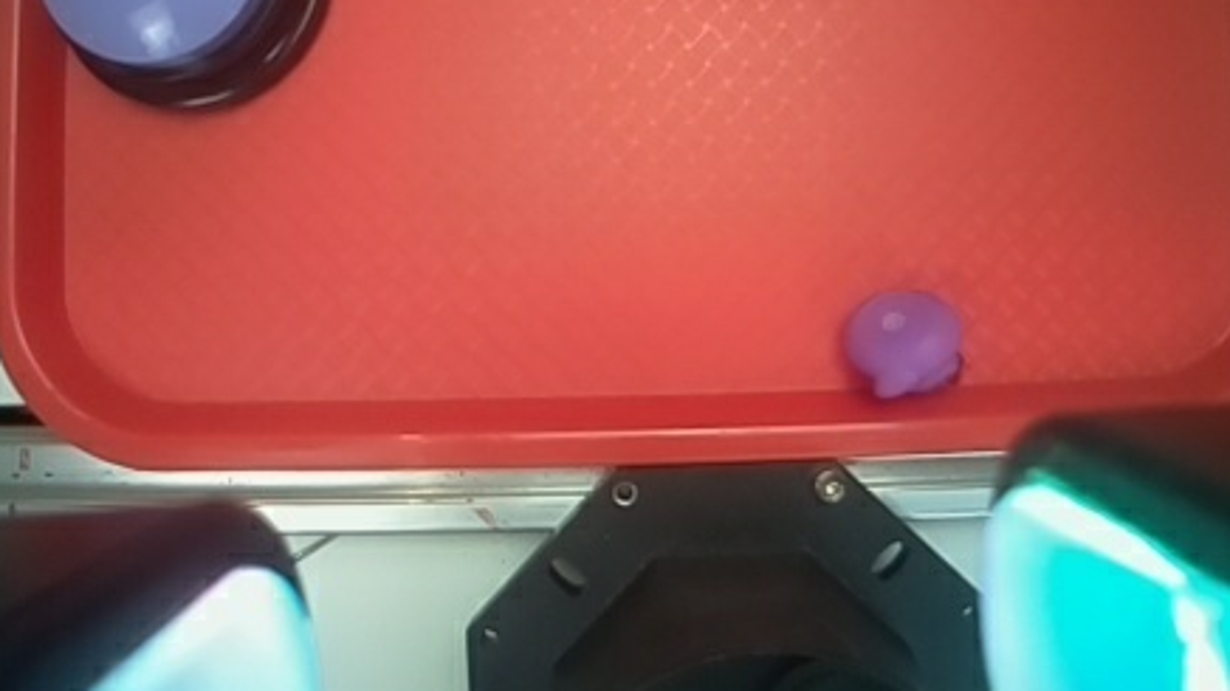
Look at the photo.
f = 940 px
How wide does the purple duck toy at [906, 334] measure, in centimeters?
3.3 centimeters
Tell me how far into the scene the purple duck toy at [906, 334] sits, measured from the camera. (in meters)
0.271 meters
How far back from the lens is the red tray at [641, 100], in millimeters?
293 millimeters
